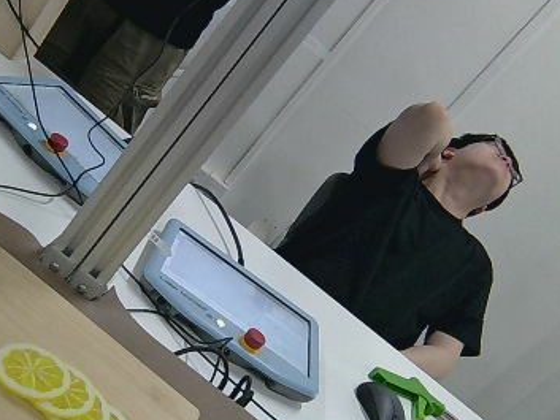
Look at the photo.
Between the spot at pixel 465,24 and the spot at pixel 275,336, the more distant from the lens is the spot at pixel 465,24.
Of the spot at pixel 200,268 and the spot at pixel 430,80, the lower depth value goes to the spot at pixel 200,268.
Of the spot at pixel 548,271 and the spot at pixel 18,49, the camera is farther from the spot at pixel 548,271.
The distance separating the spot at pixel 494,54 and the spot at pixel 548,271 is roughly 0.78 meters.
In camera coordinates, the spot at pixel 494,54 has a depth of 2.44 meters.
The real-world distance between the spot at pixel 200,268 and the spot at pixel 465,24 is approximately 1.66 meters.
